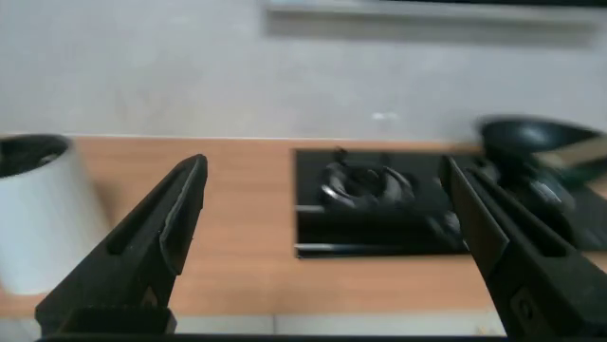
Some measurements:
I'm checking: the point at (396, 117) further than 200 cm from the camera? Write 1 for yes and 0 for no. 0
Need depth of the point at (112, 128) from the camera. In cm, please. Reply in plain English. In camera coordinates, the point at (112, 128) has a depth of 93.7 cm.
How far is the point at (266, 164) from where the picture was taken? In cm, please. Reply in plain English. In this image, the depth of the point at (266, 164) is roughly 79.1 cm.
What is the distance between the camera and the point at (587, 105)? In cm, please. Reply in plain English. From the viewpoint of this photo, the point at (587, 105) is 101.6 cm away.
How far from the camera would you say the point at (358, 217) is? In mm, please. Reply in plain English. The camera is separated from the point at (358, 217) by 639 mm.
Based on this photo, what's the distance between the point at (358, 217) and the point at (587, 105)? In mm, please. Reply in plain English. The point at (358, 217) and the point at (587, 105) sit about 958 mm from each other.
